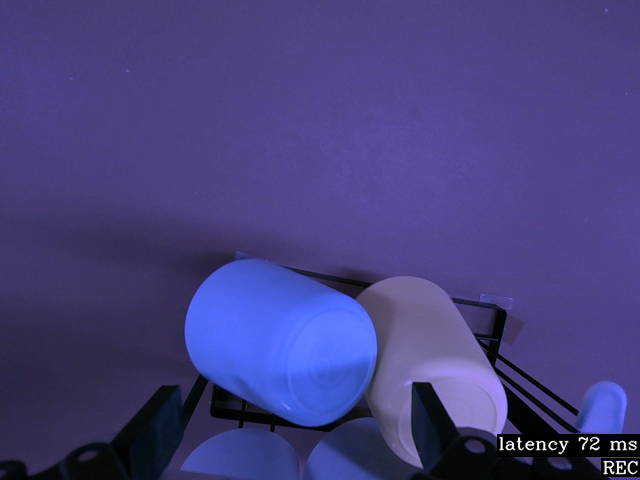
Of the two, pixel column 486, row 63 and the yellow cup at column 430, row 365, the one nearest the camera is the yellow cup at column 430, row 365.
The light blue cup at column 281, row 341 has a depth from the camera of 161 mm.
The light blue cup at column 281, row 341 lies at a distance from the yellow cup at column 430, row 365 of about 65 mm.
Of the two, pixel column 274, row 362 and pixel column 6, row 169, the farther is pixel column 6, row 169.
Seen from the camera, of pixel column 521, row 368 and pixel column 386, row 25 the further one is pixel column 521, row 368.
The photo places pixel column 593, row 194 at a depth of 334 mm.
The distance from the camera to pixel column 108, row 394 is 315 mm.
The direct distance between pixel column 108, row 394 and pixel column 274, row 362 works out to 233 mm.
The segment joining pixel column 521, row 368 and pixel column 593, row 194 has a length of 166 mm.
